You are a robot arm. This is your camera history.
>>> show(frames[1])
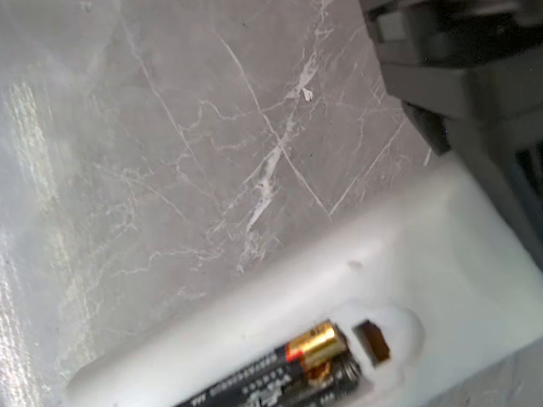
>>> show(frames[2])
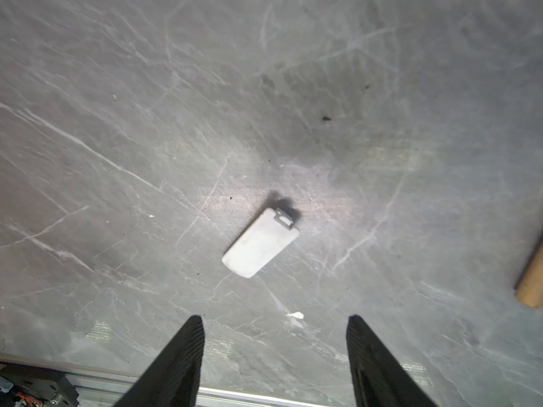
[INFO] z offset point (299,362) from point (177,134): 8.1 cm
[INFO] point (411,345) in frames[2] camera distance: 17.7 cm
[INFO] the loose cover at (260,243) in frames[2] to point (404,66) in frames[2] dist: 11.4 cm
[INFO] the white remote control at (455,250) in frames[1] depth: 10.5 cm
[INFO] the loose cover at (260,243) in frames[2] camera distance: 14.5 cm
